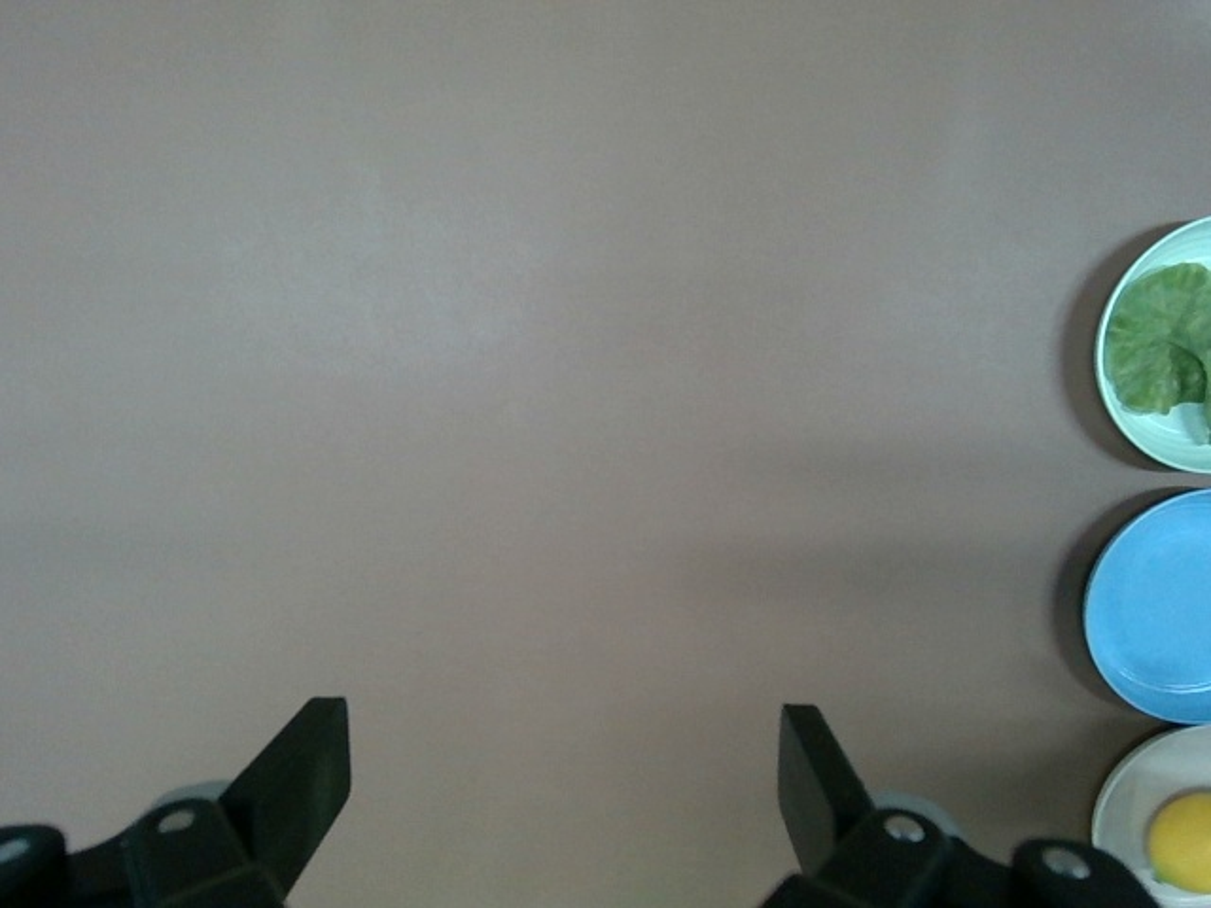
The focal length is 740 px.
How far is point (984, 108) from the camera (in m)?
0.562
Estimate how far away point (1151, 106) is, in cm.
56.0
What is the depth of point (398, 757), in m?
0.645
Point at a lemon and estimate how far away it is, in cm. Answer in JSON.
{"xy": [1179, 833], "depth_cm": 59.4}
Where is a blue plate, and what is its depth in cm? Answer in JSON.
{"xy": [1149, 585], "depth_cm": 59.9}
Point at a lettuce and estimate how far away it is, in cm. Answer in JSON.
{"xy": [1158, 331], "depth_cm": 57.1}
